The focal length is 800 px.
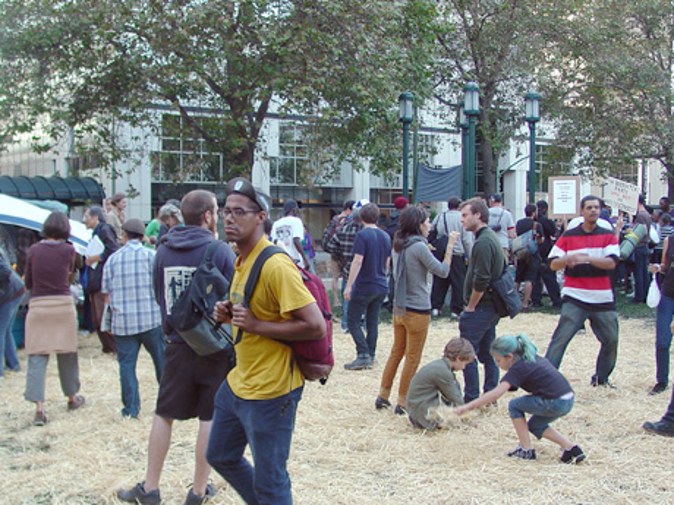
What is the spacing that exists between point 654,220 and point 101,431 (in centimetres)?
1595

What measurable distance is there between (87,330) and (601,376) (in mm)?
7987

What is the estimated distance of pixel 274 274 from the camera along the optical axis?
3.71 m

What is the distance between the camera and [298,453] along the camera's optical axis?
246 inches

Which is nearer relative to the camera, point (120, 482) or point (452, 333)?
point (120, 482)

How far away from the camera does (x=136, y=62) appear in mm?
20281

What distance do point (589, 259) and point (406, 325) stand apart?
1992 mm

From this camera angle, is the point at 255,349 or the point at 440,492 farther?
the point at 440,492

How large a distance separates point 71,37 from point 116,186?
13661mm

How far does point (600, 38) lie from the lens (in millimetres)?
27654

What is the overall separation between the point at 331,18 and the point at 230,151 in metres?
4.99

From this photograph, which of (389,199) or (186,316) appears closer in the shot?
(186,316)

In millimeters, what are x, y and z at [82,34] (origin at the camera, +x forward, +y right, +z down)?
(20780, -6595, -5657)

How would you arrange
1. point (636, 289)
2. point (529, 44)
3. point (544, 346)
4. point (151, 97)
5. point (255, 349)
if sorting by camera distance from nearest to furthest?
point (255, 349), point (544, 346), point (636, 289), point (151, 97), point (529, 44)

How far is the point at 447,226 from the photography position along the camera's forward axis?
14.2 m

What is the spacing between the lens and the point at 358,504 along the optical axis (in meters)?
5.09

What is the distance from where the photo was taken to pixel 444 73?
28199 millimetres

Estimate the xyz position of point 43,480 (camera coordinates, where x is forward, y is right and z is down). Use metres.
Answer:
(5.54, -2.08, 1.62)

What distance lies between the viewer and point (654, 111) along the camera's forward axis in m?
30.5

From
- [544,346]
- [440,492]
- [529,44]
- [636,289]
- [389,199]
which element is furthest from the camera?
[389,199]

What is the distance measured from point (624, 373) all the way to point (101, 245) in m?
6.80

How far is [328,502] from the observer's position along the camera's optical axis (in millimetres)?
5094

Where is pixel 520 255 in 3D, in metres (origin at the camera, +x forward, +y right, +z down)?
(15.77, 3.57, 0.06)
